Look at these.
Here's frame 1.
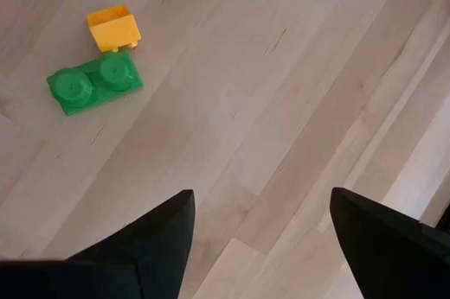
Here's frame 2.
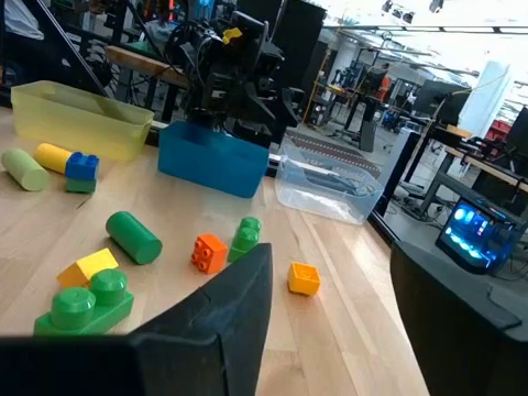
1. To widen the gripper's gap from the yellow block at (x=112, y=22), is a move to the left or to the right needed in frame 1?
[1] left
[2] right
[2] right
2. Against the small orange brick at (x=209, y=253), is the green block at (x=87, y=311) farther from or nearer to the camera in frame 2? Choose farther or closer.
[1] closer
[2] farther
[1] closer
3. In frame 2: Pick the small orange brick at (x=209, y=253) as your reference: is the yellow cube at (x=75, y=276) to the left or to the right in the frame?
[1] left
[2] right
[1] left
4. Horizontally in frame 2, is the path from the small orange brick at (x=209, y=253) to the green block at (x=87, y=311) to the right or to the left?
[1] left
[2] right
[1] left
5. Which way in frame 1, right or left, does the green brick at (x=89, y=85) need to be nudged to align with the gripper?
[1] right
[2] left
[1] right
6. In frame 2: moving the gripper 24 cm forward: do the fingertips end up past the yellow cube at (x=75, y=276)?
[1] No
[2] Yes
[2] Yes
